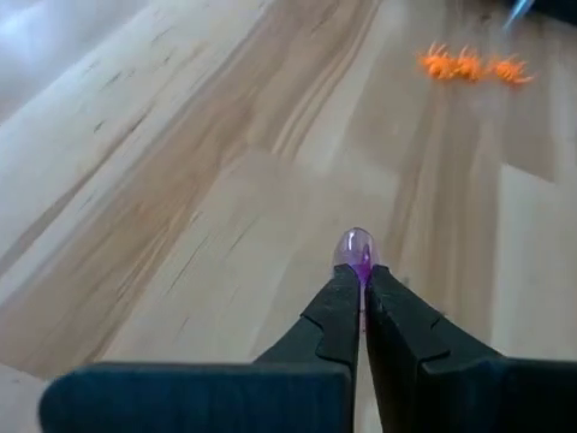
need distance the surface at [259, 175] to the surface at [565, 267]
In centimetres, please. ~15.3cm
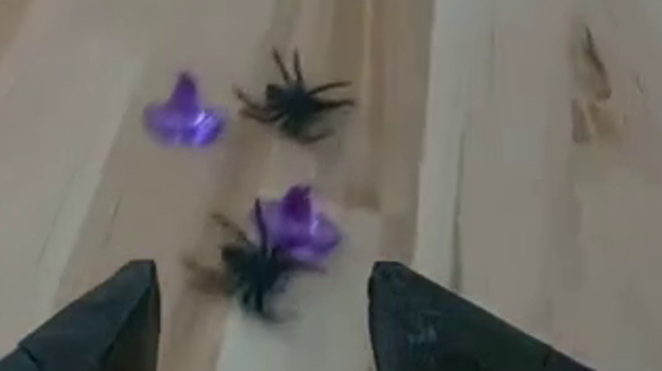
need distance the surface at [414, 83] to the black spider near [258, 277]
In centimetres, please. ~8.4cm
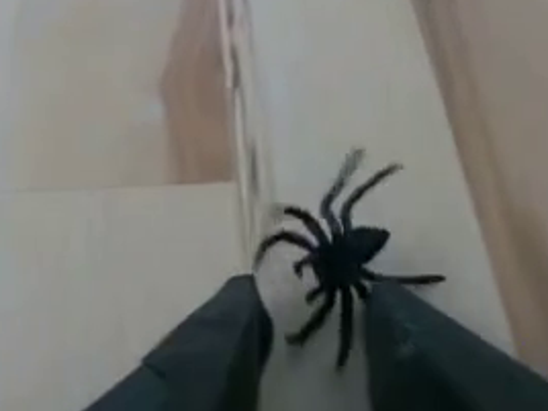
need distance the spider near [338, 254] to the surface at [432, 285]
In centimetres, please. ~1.7cm
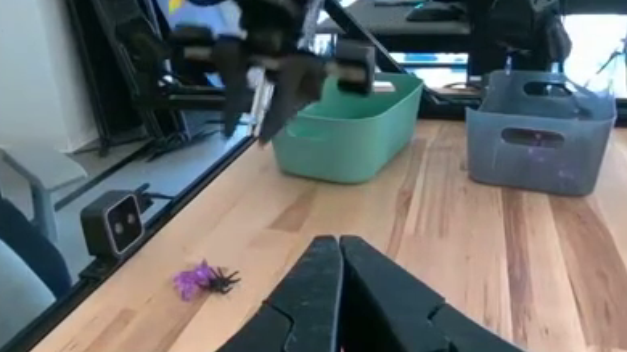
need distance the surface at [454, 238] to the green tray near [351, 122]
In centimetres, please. ~15.2cm
